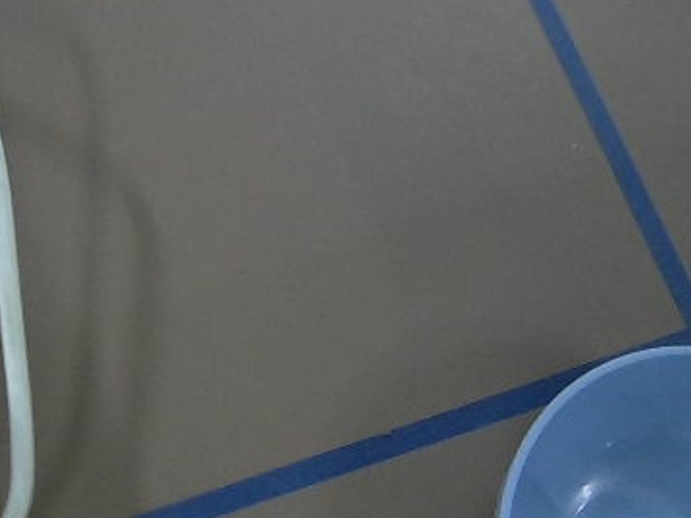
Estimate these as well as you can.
### Point (222, 447) is how far from point (591, 183) in meters? Digits only.
0.181

### Point (466, 245) is how far from the camera in meters? Digits only.
0.358

### What distance separates point (591, 183) from the camera in meters? Digits only.
0.373

### How far is point (397, 249) to point (595, 482) in meters? Digits only.
0.112

